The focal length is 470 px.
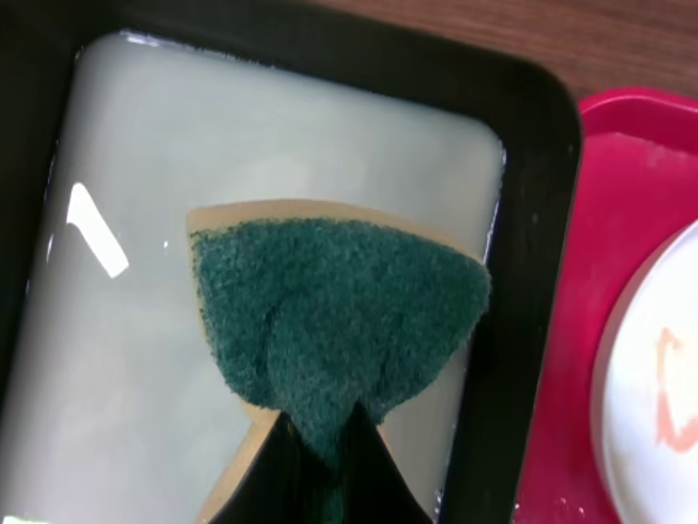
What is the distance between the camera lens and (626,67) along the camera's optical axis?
21.0 cm

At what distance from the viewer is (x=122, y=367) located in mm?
173

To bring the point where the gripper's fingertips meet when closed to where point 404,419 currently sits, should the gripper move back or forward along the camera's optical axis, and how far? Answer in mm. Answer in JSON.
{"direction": "forward", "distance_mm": 94}

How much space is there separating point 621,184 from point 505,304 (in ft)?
0.265

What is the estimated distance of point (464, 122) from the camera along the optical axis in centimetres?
19.4

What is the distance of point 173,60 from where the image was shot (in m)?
0.177

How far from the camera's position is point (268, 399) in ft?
0.282

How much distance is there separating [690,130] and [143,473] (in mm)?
259

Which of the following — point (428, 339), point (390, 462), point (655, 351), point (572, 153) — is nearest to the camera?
point (390, 462)

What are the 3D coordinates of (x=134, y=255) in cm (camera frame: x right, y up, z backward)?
(-8.1, 0.2, -17.4)

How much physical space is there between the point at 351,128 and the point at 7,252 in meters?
0.131

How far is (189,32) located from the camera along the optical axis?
0.170 meters

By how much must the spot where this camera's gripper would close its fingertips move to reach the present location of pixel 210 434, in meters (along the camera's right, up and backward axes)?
(-0.048, -0.032, -0.083)

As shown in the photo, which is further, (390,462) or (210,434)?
(210,434)

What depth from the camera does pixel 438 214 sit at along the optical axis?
0.192 m

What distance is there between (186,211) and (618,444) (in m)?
0.203

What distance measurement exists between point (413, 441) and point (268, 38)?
0.532 feet

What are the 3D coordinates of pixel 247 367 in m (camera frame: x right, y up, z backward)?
(-0.018, -0.019, -0.084)

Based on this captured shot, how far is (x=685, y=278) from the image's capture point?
208 millimetres

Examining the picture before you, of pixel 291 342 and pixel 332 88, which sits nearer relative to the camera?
pixel 291 342

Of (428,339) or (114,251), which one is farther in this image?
(114,251)

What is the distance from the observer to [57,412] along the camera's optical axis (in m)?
0.169

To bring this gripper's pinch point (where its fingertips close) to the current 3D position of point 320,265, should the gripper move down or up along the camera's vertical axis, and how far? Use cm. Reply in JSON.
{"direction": "up", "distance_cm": 3.3}

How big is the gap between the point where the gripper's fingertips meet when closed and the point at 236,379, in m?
0.022

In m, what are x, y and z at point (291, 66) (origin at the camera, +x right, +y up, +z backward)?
(-0.022, 0.075, -0.179)

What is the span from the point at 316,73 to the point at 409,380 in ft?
0.441

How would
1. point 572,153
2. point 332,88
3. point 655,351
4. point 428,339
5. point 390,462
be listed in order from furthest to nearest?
1. point 655,351
2. point 332,88
3. point 572,153
4. point 428,339
5. point 390,462
